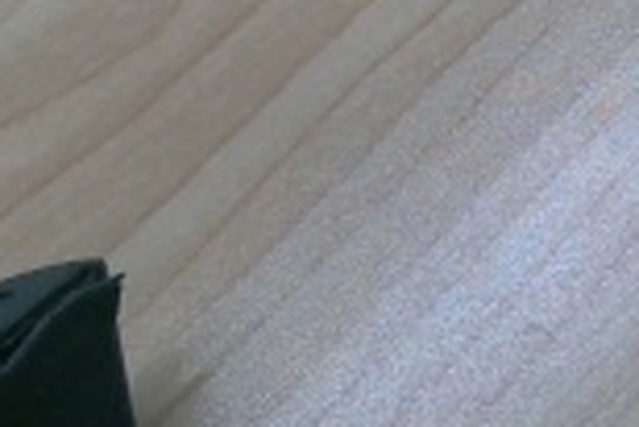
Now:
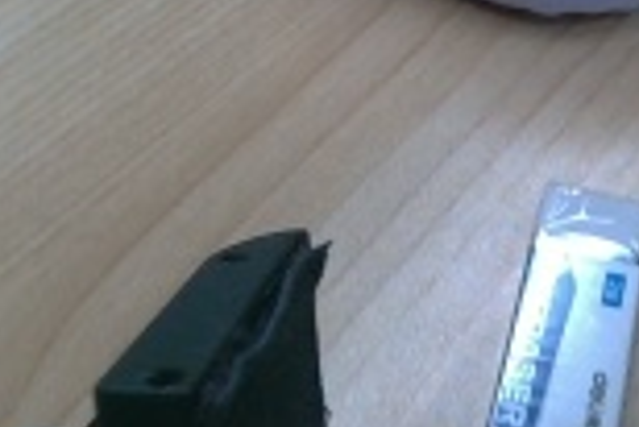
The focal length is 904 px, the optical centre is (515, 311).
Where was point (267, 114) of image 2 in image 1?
out of view
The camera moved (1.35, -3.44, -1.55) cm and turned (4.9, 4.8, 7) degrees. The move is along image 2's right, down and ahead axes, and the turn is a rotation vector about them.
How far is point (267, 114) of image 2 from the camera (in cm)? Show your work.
Same point in image 1: out of view, so can't triangulate
Estimated depth ≈ 15.8 cm
